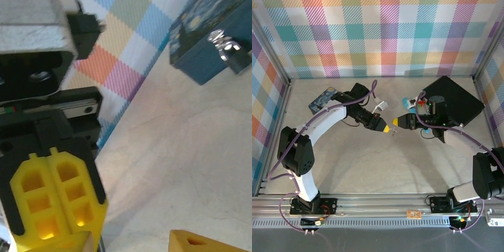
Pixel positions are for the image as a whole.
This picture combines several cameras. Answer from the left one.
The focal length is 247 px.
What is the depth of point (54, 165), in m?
0.126
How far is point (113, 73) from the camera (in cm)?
72.6
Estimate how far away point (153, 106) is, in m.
0.576
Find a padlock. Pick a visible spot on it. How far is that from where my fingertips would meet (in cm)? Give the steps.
Where the fingertips would meet: at (130, 244), depth ≈ 9.3 cm
Padlock: at (231, 56), depth ≈ 37.0 cm
Forward = object depth - fingertip depth = 37.0 - 9.3 = 27.7 cm
Right of the fingertips ≈ 15.7 cm
Down from the fingertips ≈ -17.9 cm
Total distance = √(forward² + right² + down²) = √(27.7² + 15.7² + (-17.9)²) = 36.5 cm
